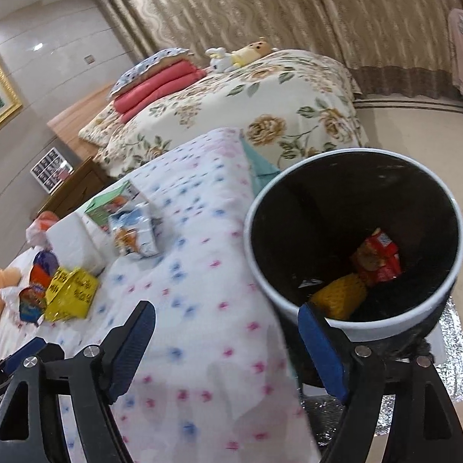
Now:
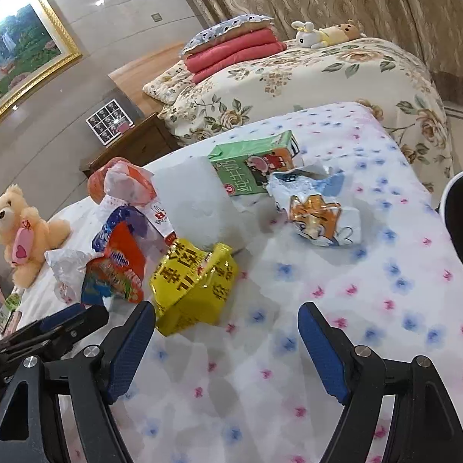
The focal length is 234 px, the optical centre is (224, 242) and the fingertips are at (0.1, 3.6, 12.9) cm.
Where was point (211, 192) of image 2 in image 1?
[79, 235]
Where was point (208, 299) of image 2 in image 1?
[74, 301]
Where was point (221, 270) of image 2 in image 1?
[80, 283]
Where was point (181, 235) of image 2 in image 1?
[62, 265]
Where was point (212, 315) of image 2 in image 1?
[82, 312]
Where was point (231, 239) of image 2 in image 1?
[89, 263]
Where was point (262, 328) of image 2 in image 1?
[103, 315]
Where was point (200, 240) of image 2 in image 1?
[72, 266]
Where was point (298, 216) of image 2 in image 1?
[116, 242]
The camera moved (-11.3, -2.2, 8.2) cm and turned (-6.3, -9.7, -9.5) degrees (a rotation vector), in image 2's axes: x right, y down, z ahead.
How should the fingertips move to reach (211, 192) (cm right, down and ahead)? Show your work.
Same point in image 1: (79, 235)
Lens distortion: too large to triangulate
Depth ~ 16.9 cm
Right of the camera = (x - centre x) * depth / focal length = (211 - 224) * 16.9 / 234 = -0.9 cm
Down from the camera = (y - centre y) * depth / focal length = (192 - 242) * 16.9 / 234 = -3.6 cm
From the fingertips = (right, down, depth) - fingertips = (-0.9, -3.6, 16.9) - (0.1, 3.6, 12.9) = (-1.0, -7.2, 4.0) cm
Is that point where the fingertips would close? no
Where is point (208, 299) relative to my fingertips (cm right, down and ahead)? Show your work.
Same point in image 1: (74, 301)
Lens distortion: too large to triangulate
Depth ~ 13.9 cm
Right of the camera = (x - centre x) * depth / focal length = (208 - 224) * 13.9 / 234 = -1.0 cm
Down from the camera = (y - centre y) * depth / focal length = (299 - 242) * 13.9 / 234 = 3.4 cm
From the fingertips = (right, down, depth) - fingertips = (-1.0, 3.4, 13.9) - (0.1, 3.6, 12.9) = (-1.1, -0.2, 1.0) cm
Is that point where the fingertips would close? maybe
